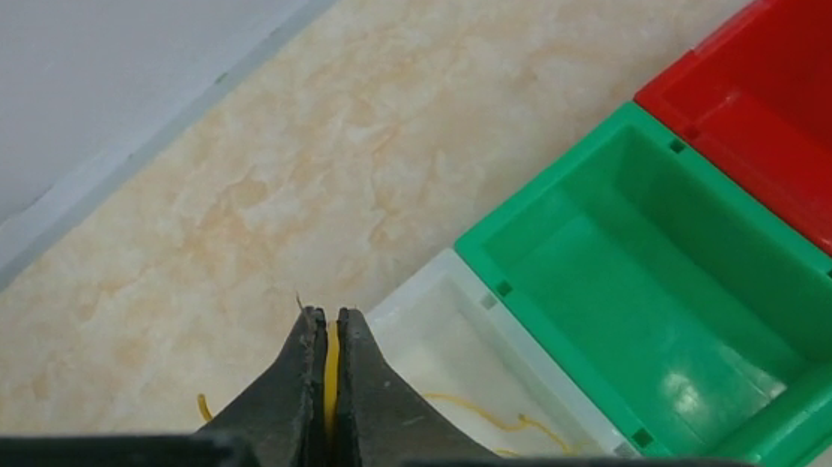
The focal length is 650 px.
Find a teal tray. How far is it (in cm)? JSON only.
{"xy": [717, 334], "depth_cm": 35.4}
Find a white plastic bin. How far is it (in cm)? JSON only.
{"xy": [457, 346], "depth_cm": 38.8}
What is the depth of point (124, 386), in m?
0.442
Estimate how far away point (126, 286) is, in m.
0.469
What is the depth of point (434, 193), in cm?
42.9
